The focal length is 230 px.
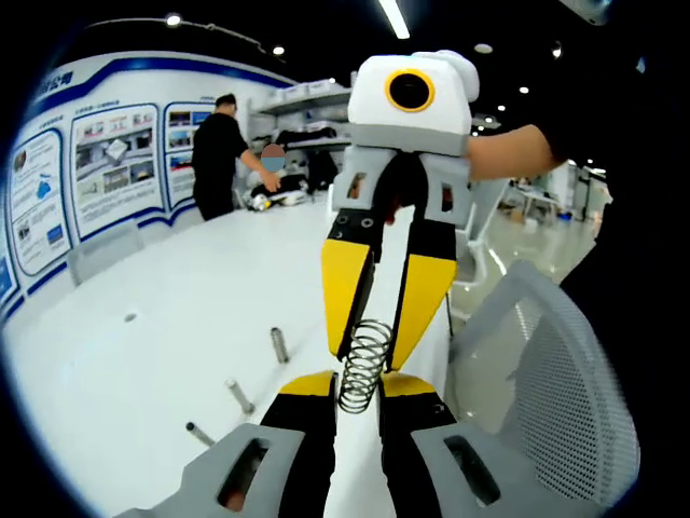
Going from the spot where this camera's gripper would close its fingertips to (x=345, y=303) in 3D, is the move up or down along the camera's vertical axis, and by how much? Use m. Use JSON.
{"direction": "up", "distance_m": 0.044}

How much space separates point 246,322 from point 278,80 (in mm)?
3643

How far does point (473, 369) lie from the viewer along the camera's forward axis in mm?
245

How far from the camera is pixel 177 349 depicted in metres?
0.277

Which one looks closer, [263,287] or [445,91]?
[445,91]

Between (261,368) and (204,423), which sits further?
(261,368)

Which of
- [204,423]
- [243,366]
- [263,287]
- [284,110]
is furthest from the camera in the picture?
[284,110]

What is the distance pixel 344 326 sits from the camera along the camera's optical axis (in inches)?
3.20

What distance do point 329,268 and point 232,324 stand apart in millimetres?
341

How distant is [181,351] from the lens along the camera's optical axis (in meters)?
0.275

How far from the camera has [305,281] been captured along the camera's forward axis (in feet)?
1.606

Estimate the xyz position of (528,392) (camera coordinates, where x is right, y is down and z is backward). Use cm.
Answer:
(17.8, 12.8, -15.0)

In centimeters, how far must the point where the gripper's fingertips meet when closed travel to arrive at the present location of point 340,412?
14.9

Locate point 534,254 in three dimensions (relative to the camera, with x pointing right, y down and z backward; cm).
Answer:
(256.0, -14.3, -244.4)

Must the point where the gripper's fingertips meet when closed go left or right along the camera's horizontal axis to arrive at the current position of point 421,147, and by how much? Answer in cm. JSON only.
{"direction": "right", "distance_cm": 4.0}

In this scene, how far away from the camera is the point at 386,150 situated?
13.3cm

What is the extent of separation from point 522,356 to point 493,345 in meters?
0.053

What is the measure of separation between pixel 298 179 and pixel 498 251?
2560mm

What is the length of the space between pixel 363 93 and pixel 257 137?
303.9 cm

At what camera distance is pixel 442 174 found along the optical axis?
11.9 cm

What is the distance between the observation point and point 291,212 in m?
1.142

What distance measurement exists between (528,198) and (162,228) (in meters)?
6.306

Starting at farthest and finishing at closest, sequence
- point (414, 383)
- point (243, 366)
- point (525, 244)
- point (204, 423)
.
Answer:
1. point (525, 244)
2. point (243, 366)
3. point (204, 423)
4. point (414, 383)

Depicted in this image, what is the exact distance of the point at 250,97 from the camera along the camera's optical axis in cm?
214.6

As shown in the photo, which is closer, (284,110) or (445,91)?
(445,91)

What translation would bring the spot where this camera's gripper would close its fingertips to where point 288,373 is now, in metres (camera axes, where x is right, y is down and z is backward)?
(-0.086, 0.085, -0.152)

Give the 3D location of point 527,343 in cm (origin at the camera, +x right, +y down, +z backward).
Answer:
(19.3, 8.7, -18.3)
